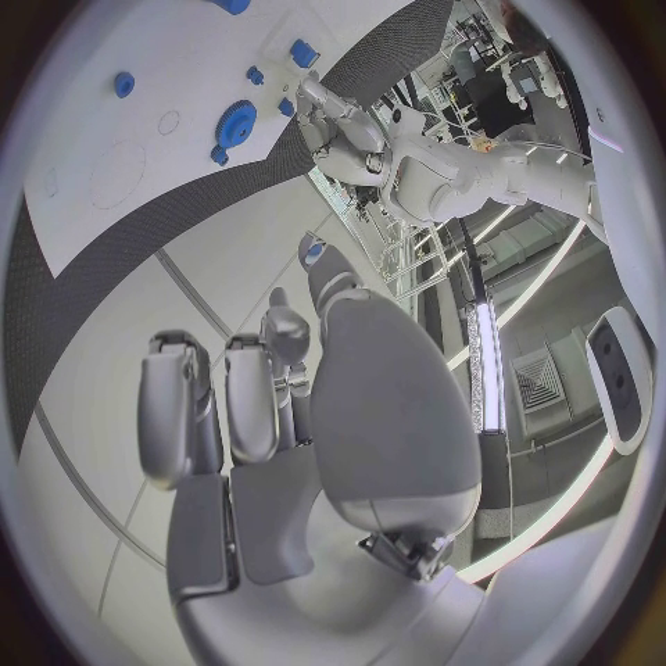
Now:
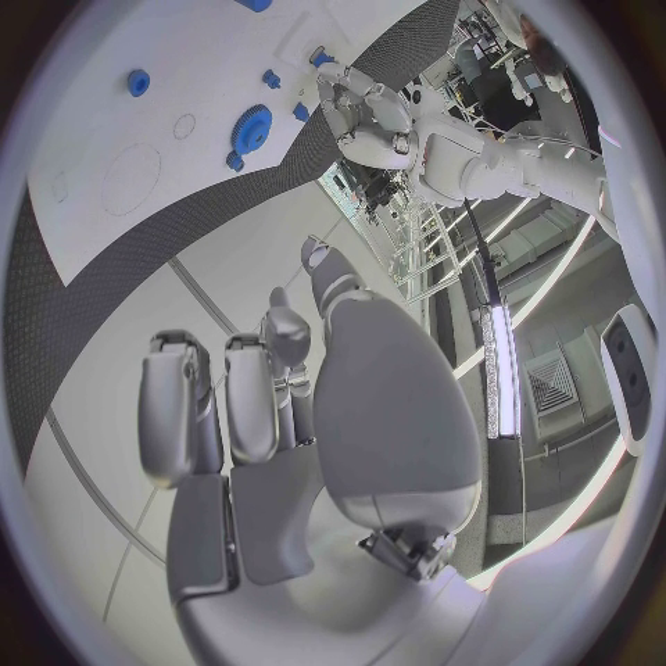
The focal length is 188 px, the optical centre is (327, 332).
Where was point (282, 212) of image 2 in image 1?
[271, 207]
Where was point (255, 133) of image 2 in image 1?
[239, 128]
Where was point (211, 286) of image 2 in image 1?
[198, 280]
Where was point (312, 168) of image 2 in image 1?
[299, 163]
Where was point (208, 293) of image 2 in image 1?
[195, 287]
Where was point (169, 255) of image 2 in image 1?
[156, 248]
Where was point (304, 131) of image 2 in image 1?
[290, 126]
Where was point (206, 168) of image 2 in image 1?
[190, 162]
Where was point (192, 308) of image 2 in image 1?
[179, 302]
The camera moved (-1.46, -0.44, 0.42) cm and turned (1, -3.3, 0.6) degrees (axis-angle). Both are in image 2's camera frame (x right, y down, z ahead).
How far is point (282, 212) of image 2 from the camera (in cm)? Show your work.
Match in image 1: (271, 207)
Lens distortion: too large to triangulate
Depth by eye ≈ 108.0 cm
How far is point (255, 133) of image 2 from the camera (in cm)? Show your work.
Match in image 1: (239, 128)
Lens distortion: too large to triangulate
Depth by eye ≈ 17.7 cm
